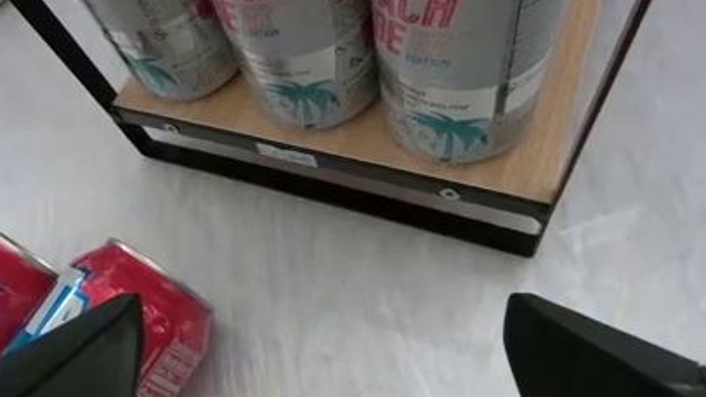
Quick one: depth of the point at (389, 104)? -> The camera is separated from the point at (389, 104) by 21 centimetres.
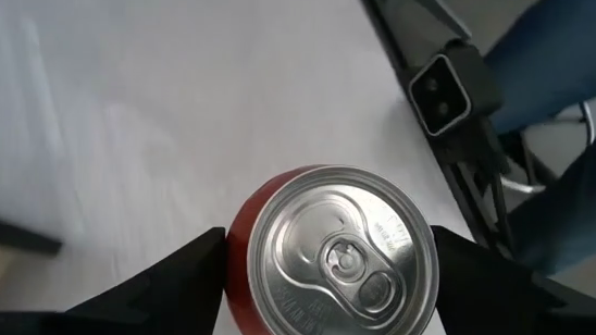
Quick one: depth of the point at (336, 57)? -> The camera is separated from the point at (336, 57) by 28 centimetres.
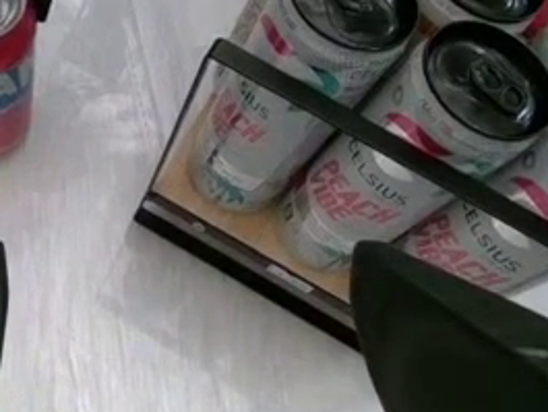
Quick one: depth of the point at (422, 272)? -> The camera is separated from the point at (422, 272) by 10 centimetres.
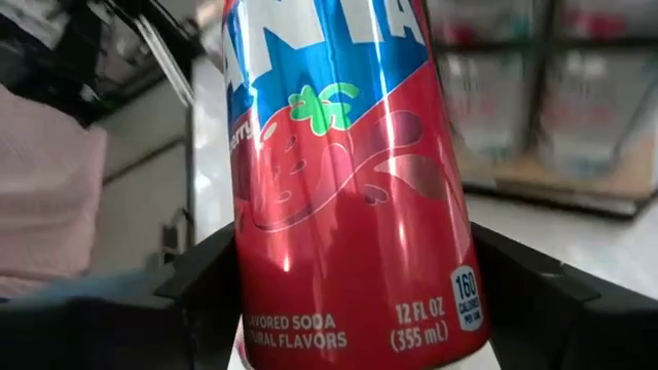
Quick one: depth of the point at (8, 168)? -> The camera is separated from the point at (8, 168) by 149 centimetres.
